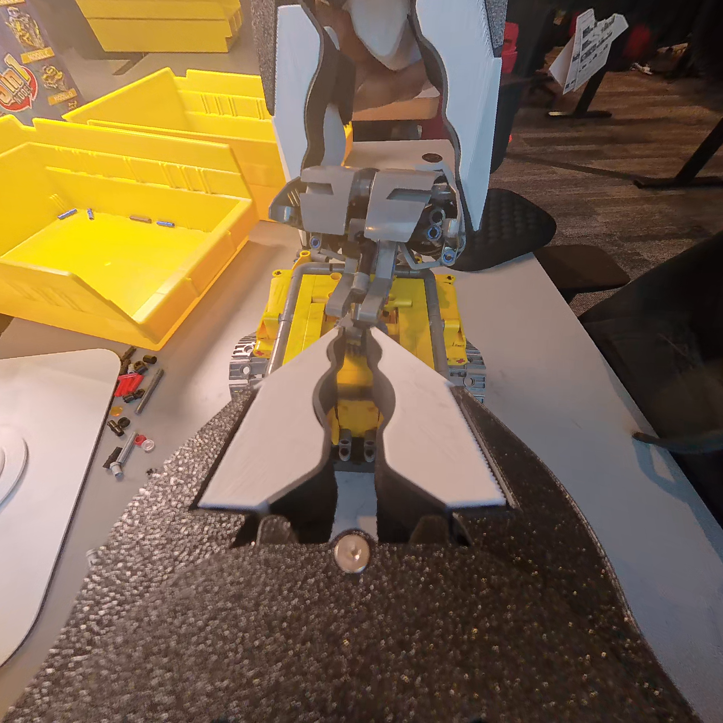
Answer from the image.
Does the gap between the lens and the point at (89, 557) exceed 350 millimeters?
Answer: no
The point at (715, 644) or the point at (23, 121): which one is nearer the camera?
Answer: the point at (715, 644)
Of the point at (564, 253) and the point at (693, 353), which sits deeper in the scene?
Answer: the point at (564, 253)
